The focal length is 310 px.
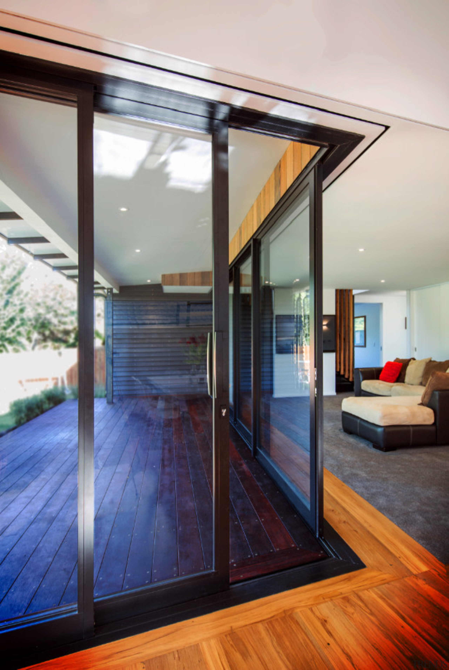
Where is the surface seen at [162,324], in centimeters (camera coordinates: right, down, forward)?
(-32, -6, 160)

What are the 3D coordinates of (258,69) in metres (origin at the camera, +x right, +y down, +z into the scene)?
(0.14, -1.12, 1.31)

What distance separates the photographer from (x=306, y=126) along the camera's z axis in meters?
1.65

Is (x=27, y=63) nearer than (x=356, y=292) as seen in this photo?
Yes

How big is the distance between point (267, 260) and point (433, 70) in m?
1.75

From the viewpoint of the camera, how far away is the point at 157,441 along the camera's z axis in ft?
5.09

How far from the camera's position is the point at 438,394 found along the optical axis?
366cm

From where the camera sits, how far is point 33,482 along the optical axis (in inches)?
50.9

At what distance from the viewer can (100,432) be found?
1.42 m

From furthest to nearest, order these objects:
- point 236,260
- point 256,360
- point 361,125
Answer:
point 236,260
point 256,360
point 361,125

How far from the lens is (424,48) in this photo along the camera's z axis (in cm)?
145

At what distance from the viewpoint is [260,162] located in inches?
91.0

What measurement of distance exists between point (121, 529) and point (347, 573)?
3.99 ft

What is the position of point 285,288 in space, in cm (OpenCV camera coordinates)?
(52, -40, 265)

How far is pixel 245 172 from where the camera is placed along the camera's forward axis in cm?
241

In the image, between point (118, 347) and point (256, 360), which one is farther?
point (256, 360)

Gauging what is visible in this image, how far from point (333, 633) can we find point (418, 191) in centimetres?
295

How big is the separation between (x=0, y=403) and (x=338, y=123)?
208 cm

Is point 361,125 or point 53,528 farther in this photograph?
point 361,125

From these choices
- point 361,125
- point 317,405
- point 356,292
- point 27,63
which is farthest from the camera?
point 356,292

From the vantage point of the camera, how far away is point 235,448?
359cm

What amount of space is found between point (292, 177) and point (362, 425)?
123 inches

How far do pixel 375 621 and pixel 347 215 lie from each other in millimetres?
3018
